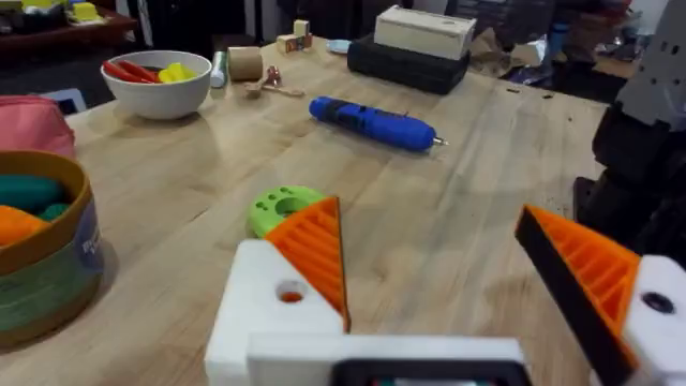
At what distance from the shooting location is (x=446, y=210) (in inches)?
18.80

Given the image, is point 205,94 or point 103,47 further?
point 103,47

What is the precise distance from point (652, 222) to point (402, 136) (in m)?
0.305

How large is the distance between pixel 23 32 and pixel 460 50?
1.291 meters

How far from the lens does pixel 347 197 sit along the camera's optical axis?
0.480 m

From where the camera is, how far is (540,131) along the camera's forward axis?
69.2 cm

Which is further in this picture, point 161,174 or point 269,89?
point 269,89

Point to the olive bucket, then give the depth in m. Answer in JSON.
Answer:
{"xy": [38, 263], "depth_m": 0.261}

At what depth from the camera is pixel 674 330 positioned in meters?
0.130

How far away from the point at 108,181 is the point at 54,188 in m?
0.140

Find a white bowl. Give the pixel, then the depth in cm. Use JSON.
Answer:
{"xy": [161, 89], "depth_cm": 53.6}

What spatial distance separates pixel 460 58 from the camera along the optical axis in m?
0.791

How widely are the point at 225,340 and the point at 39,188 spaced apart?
0.302 meters

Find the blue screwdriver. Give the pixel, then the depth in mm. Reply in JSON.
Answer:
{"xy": [375, 121], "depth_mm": 581}

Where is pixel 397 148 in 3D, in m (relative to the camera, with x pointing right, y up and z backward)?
(0.087, 0.074, -0.592)

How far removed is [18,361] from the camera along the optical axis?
0.282 m

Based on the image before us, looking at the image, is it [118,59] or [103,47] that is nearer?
[118,59]

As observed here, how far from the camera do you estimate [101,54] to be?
2.216 meters

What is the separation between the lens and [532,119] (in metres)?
0.729

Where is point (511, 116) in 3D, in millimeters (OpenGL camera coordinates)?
(324, 152, -735)
